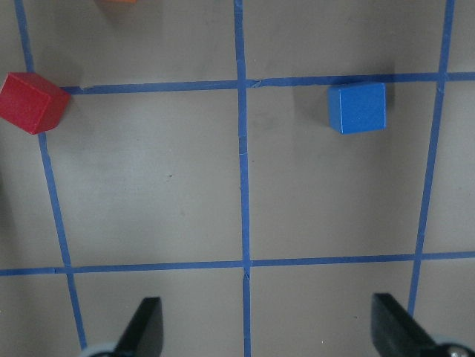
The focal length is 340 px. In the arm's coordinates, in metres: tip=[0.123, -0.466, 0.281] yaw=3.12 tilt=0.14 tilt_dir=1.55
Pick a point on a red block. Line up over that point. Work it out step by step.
Red block: at (33, 104)
Where the gripper would land: (248, 172)
Offset right in the picture ≈ -0.230 m
Offset up in the picture ≈ 0.090 m
Picture right, in the arm's axes = (cos(yaw), sin(yaw)) = (cos(3.12), sin(3.12)) = (-1.000, 0.022)
Picture up, in the arm's axes = (-sin(yaw), cos(yaw)) = (-0.022, -1.000)
Move = offset right * picture right + offset up * picture up = -0.230 * (-1.000, 0.022) + 0.090 * (-0.022, -1.000) = (0.228, -0.095) m
Target = tip + move = (0.123, -0.466) + (0.228, -0.095) = (0.351, -0.561) m
Length of the move = sqrt(0.228^2 + (-0.095)^2) = 0.247 m
Lined up before moving (within 0.02 m)? 0.247 >= 0.02, so no
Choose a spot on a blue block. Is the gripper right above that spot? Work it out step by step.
Blue block: at (357, 105)
Where the gripper would land: (248, 172)
Offset right in the picture ≈ 0.115 m
Offset up in the picture ≈ 0.084 m
Picture right, in the arm's axes = (cos(yaw), sin(yaw)) = (cos(3.12), sin(3.12)) = (-1.000, 0.022)
Picture up, in the arm's axes = (-sin(yaw), cos(yaw)) = (-0.022, -1.000)
Move = offset right * picture right + offset up * picture up = 0.115 * (-1.000, 0.022) + 0.084 * (-0.022, -1.000) = (-0.117, -0.081) m
Target = tip + move = (0.123, -0.466) + (-0.117, -0.081) = (0.006, -0.547) m
Length of the move = sqrt((-0.117)^2 + (-0.081)^2) = 0.142 m
Lined up (within 0.02 m)? 0.142 >= 0.02, so no
